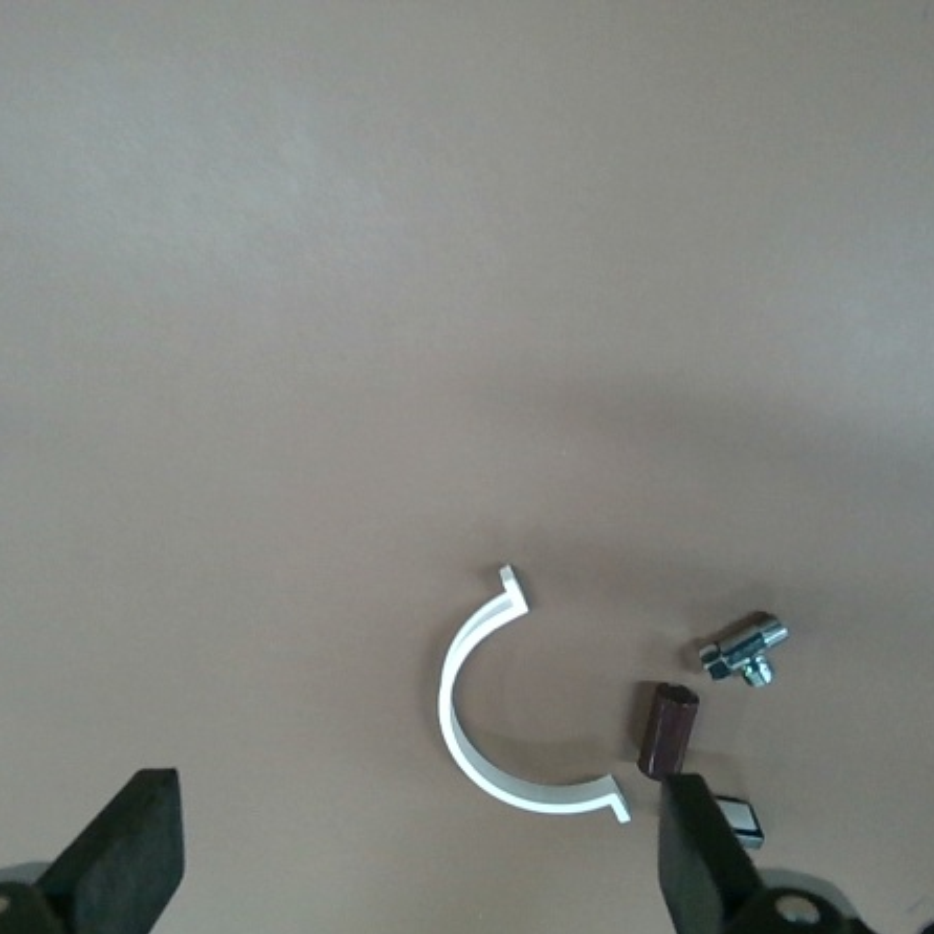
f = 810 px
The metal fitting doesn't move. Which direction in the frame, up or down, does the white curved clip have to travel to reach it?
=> Up.
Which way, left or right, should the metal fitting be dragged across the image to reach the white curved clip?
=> Left.
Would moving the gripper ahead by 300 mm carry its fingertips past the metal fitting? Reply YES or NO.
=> NO.
